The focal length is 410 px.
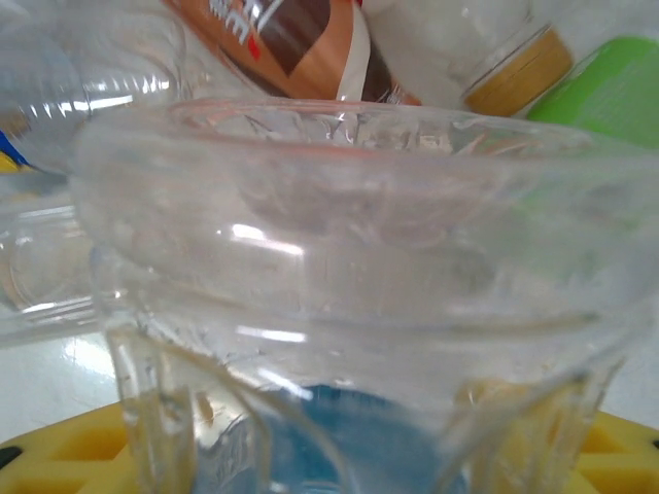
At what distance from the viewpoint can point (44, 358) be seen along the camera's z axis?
7.96 inches

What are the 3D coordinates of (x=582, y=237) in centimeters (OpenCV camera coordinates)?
(11.3, -0.5, 17.6)

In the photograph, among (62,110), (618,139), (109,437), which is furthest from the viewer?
(62,110)

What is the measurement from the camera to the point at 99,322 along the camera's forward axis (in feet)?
0.656

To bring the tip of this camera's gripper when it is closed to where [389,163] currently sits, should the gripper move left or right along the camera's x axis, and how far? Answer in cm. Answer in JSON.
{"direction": "right", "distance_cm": 2.6}

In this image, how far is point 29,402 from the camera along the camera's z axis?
203 mm

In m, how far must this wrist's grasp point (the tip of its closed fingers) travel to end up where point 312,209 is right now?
0.103

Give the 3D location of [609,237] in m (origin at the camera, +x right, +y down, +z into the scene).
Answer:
(0.125, -0.005, 0.176)

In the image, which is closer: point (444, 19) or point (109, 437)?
point (109, 437)

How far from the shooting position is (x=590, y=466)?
56 millimetres

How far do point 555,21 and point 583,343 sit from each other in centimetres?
14.9

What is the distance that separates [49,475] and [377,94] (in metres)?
0.145

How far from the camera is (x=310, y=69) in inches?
5.79

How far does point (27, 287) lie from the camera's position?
0.661ft

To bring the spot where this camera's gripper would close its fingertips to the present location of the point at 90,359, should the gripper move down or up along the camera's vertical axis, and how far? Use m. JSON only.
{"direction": "down", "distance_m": 0.021}

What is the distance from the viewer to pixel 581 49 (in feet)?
0.610

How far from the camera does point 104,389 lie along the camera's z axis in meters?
0.201

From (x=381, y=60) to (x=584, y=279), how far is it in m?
0.130

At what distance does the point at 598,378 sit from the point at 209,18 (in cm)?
22.1

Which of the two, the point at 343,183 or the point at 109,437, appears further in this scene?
the point at 343,183

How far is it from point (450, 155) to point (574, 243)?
6.8 cm

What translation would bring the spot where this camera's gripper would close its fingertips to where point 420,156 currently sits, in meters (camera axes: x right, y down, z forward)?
(0.039, -0.073, 0.077)

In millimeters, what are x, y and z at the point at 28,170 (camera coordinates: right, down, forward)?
(-118, -31, 159)

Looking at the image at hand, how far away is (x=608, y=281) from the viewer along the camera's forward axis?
179mm

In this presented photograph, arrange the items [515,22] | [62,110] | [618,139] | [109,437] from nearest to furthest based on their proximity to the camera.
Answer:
[109,437] → [618,139] → [62,110] → [515,22]

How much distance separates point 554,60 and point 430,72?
0.056m

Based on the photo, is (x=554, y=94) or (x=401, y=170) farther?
(x=401, y=170)
